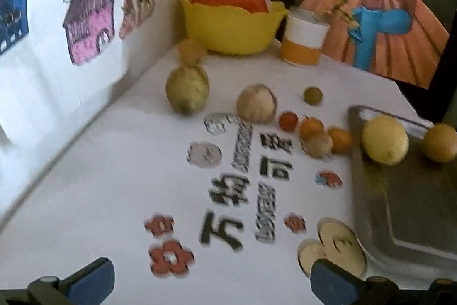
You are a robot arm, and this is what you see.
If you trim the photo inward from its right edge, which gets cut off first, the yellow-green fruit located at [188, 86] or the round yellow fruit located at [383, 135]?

the round yellow fruit

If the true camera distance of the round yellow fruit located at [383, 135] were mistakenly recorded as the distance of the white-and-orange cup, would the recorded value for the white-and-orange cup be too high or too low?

too low

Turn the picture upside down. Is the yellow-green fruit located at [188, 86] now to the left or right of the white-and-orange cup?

right

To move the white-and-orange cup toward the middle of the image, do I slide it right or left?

left

